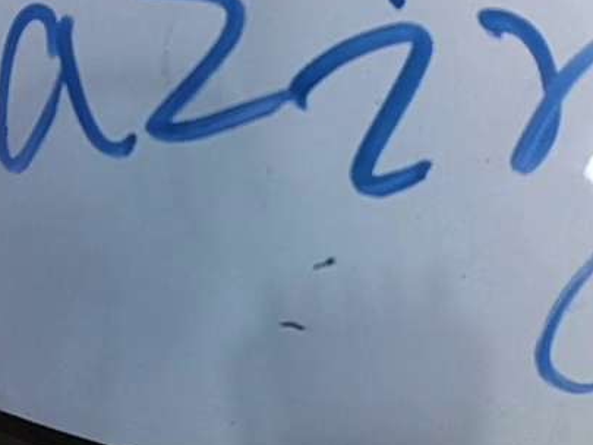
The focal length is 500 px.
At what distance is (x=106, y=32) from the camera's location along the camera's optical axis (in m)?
0.059

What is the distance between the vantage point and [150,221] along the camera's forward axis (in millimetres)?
65

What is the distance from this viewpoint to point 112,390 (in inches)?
2.93

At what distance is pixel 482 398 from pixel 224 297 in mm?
38

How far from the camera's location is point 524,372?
0.060m

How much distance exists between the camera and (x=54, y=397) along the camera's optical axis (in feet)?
0.256

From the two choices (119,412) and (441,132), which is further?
(119,412)

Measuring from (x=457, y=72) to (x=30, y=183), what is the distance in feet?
0.198

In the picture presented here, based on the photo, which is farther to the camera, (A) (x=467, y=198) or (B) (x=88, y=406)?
(B) (x=88, y=406)

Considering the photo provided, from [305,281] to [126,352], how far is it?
31mm

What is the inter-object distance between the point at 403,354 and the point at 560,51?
1.67 inches

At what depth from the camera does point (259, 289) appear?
0.211ft

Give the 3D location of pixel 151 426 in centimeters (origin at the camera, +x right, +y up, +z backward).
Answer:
(-2.4, -3.4, -7.5)

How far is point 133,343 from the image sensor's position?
0.071 meters

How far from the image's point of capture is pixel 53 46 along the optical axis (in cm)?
6.0

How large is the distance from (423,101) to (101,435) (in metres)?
0.076

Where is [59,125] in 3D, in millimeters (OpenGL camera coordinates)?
(-33, 14, -63)

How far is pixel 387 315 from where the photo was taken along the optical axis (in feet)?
0.203

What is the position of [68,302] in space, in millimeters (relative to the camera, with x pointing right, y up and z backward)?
(-36, -12, -71)
